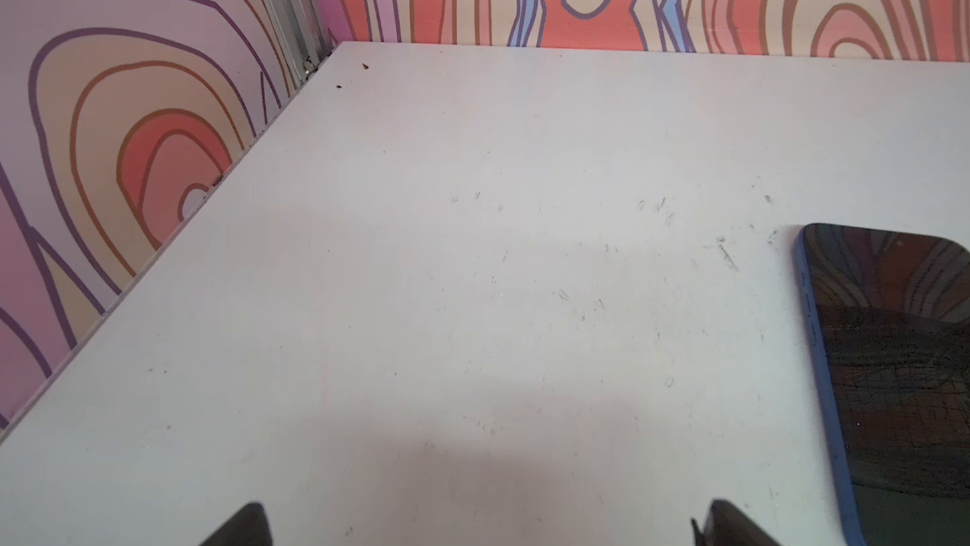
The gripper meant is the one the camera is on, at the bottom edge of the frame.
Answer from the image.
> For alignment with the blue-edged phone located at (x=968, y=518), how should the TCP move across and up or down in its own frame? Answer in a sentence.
The sideways and vertical offset from the gripper's axis to the blue-edged phone located at (x=968, y=518) is 0.158 metres right and 0.043 metres down.
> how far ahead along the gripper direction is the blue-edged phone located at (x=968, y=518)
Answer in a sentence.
The forward offset of the blue-edged phone located at (x=968, y=518) from the gripper's fingertips along the gripper's axis is 0.034 metres.
